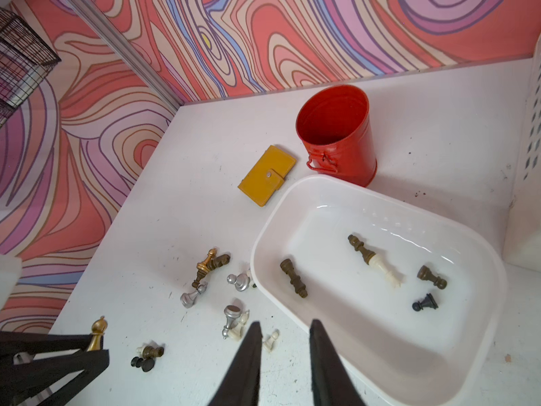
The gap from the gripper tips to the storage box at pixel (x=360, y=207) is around 9.7 inches.
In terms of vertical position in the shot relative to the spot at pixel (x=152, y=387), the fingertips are further up.
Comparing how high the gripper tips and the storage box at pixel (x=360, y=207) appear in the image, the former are lower.
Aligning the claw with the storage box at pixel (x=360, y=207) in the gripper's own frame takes 3.9 inches to the right and 2.3 inches down.
